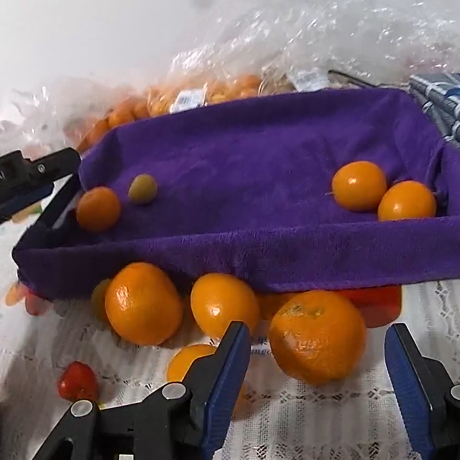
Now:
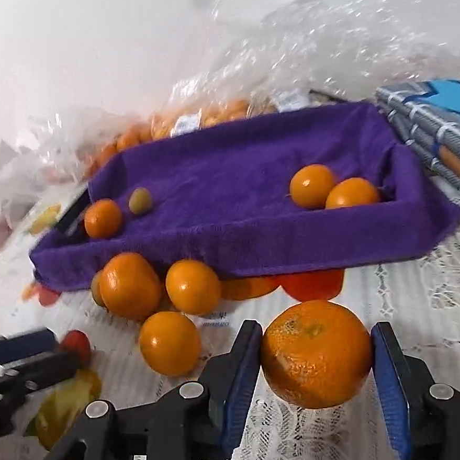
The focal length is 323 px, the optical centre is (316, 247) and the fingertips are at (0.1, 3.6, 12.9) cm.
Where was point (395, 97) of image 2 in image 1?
[435, 89]
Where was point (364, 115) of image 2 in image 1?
[396, 103]
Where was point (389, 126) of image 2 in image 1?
[428, 120]
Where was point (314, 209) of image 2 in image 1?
[365, 212]
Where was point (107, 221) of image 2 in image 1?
[104, 213]
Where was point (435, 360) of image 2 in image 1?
out of view
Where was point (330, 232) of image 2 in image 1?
[390, 244]
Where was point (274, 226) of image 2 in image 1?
[327, 237]
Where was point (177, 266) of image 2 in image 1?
[205, 281]
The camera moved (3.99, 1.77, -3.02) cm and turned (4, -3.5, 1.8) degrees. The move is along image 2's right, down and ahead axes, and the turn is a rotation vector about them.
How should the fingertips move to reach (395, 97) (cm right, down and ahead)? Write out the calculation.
Same point in image 1: (435, 89)
Lens distortion: too large to triangulate
Depth ≈ 28.1 cm
Right of the camera ≈ 7.6 cm
Down from the camera ≈ -14.5 cm
Offset = (right, down, depth) - fingertips = (7.6, -14.5, 28.1) - (0.1, 3.6, 12.9) = (7.5, -18.1, 15.2) cm
Would closing now pinch that exact spot? no
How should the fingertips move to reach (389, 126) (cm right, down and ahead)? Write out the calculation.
Same point in image 1: (428, 120)
Lens distortion: too large to triangulate
Depth ≈ 26.6 cm
Right of the camera ≈ 6.4 cm
Down from the camera ≈ -10.7 cm
Offset = (right, down, depth) - fingertips = (6.4, -10.7, 26.6) - (0.1, 3.6, 12.9) = (6.3, -14.3, 13.7) cm
Would closing now pinch that exact spot? no
